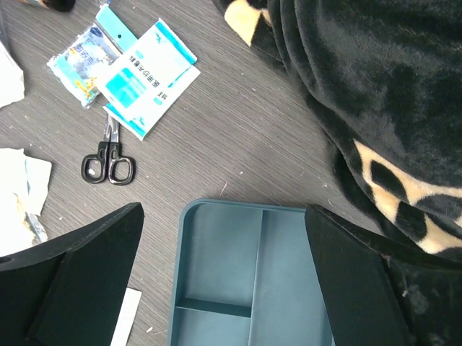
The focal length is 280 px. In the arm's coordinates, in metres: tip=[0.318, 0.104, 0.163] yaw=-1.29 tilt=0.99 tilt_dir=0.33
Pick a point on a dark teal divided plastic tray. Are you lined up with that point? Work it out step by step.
Dark teal divided plastic tray: pixel (247, 291)
Spot straight below the gripper: (237, 209)
Gap right in the image ≈ 0.011 m
Gap up in the image ≈ -0.084 m
Image right, in the arm's axes = (cos(yaw), sin(yaw)) = (cos(-1.29), sin(-1.29)) = (0.277, -0.961)
Image up, in the arm's axes = (-sin(yaw), cos(yaw)) = (0.961, 0.277)
Move = gap right × image right + gap up × image up = 0.011 × (0.277, -0.961) + (-0.084) × (0.961, 0.277) = (-0.078, -0.034) m
Target = tip + move = (0.318, 0.104) + (-0.078, -0.034) = (0.240, 0.070) m
Distance to move = √((-0.078)² + (-0.034)²) = 0.085 m
Lined up (within 0.02 m)? 0.085 ≥ 0.02, so no
